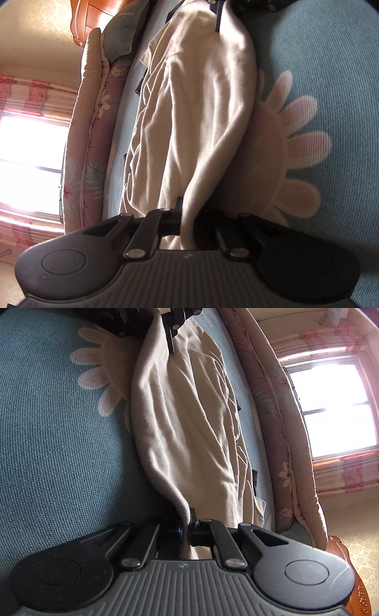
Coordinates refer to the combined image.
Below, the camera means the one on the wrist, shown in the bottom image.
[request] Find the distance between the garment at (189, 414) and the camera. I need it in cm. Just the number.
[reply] 16.9
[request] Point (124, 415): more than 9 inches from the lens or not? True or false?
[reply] False.
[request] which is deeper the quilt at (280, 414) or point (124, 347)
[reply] quilt at (280, 414)
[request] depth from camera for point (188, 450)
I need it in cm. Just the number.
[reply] 16.2
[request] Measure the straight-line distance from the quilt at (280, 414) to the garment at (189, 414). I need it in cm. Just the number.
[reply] 76.7
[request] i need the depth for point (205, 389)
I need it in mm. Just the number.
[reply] 200
